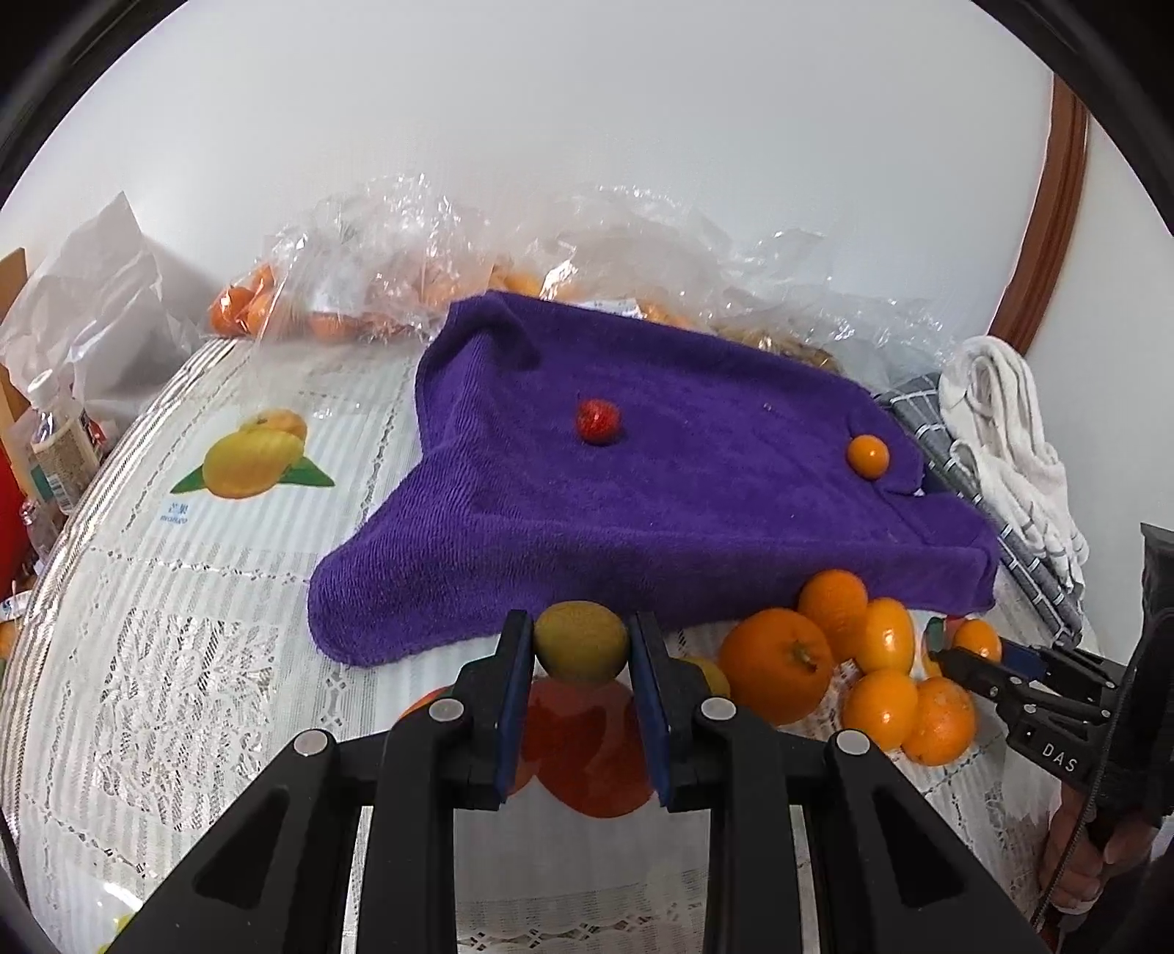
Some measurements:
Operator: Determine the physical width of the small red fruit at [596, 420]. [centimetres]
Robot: 2.3 centimetres.
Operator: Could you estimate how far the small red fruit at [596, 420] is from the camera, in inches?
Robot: 8.7 inches.
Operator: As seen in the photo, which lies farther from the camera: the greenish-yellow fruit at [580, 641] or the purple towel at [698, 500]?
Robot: The purple towel.
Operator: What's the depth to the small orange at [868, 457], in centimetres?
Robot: 27.3 centimetres.
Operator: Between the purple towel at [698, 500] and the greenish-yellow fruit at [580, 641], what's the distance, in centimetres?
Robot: 12.9 centimetres.
